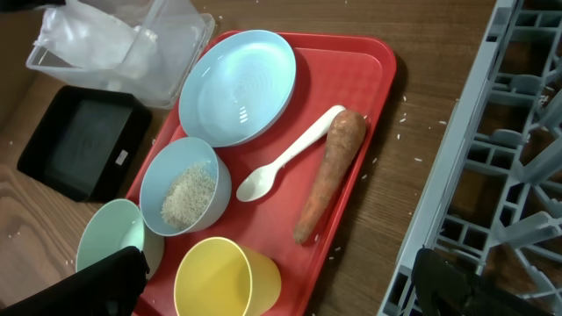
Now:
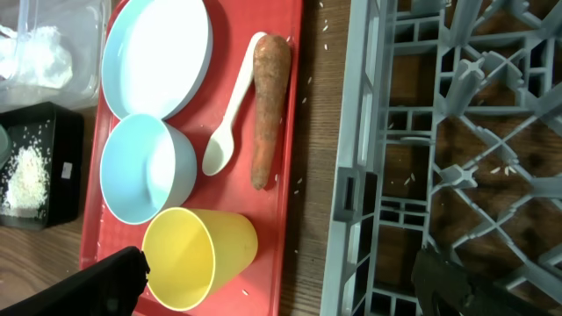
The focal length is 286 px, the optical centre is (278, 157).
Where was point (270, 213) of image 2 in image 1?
[300, 269]
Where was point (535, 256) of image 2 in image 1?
out of view
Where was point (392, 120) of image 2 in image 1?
[444, 226]
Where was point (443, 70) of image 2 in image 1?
[507, 199]
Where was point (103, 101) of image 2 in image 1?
[176, 111]
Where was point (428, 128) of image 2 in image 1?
[480, 248]
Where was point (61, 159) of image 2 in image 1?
[122, 146]
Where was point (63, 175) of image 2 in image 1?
[117, 161]
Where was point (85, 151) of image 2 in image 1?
[143, 145]
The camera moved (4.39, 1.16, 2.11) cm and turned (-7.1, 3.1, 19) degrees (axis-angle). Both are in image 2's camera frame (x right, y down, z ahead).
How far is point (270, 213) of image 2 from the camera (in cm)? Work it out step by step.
Match in image 1: (300, 269)
Lens distortion: small
Corrected for the turn = (300, 269) rotated by (7.1, -3.1, -19) degrees = (312, 220)
Parallax in x = 312 - 270 = 42 px
Pixels from centre = 312 - 278 = 34 px
Depth = (focal length * move right - pixels from centre * move ahead) / parallax = (286 * 4.39 - 34 * 2.11) / 42 = (1255.54 - 71.74) / 42 = 1183.8 / 42 = 28.2 cm
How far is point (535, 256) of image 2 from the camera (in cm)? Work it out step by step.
Match in image 1: out of view, so can't triangulate
Estimated depth: about 19.1 cm
